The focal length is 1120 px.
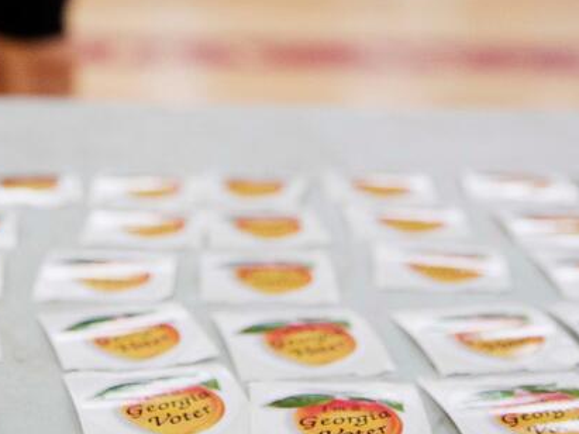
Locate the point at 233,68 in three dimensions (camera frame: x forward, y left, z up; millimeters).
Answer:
(3118, 157, 412)

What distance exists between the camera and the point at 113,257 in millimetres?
638

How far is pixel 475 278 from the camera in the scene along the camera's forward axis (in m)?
0.64

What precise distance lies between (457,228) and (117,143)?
305 millimetres

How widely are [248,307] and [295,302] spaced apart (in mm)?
25

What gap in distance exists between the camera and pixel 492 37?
12.3 feet

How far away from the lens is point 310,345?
0.54m

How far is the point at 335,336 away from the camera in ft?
1.82

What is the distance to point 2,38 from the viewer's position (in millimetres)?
1534

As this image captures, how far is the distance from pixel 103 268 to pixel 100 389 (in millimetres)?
146

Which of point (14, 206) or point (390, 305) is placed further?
point (14, 206)

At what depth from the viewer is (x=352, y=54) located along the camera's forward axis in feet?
11.1

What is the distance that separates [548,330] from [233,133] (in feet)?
1.40

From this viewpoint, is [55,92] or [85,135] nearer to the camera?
[85,135]

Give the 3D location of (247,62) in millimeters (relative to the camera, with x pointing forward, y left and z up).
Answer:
(3208, 121, 440)

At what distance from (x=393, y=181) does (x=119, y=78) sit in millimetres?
2198

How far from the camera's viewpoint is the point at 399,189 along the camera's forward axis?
800mm

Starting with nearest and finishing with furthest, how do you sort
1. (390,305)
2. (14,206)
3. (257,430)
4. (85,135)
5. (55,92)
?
(257,430) → (390,305) → (14,206) → (85,135) → (55,92)

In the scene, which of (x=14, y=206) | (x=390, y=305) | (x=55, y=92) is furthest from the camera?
(x=55, y=92)

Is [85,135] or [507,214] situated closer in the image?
[507,214]

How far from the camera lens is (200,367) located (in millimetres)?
519

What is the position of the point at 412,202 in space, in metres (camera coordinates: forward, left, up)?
(0.77, -0.08, 0.01)

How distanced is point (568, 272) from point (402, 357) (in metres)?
0.16
